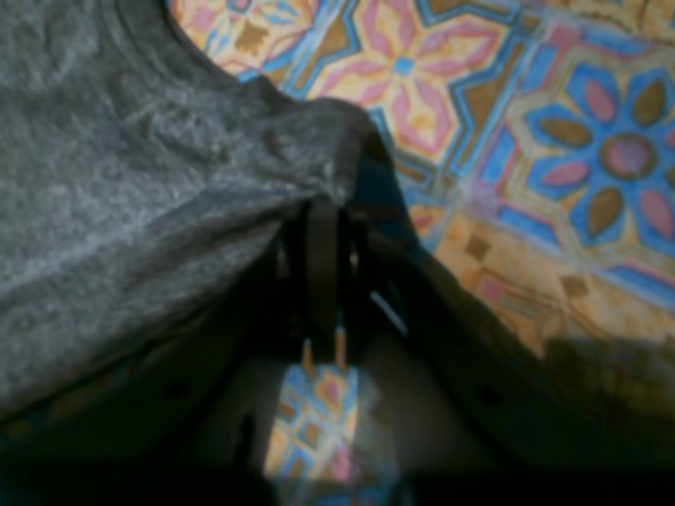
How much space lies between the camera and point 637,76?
0.470 feet

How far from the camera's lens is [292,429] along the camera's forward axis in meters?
0.139

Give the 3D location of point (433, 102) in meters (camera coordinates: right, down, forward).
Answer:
(0.039, -0.061, 0.156)

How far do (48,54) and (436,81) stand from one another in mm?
171

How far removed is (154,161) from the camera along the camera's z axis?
0.150 m

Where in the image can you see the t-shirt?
[57,197]

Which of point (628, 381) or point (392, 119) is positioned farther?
point (392, 119)

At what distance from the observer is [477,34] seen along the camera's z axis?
15.9 cm

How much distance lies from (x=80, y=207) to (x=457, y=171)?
5.90 inches

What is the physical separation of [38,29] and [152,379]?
195mm

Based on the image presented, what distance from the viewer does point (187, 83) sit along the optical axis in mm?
157

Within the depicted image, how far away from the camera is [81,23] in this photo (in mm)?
169

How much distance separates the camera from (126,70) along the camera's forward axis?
16.2 cm

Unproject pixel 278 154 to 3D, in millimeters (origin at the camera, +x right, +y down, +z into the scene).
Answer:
(-21, -34, 135)

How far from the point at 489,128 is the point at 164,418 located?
14.6 cm

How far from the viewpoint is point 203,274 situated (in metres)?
0.133
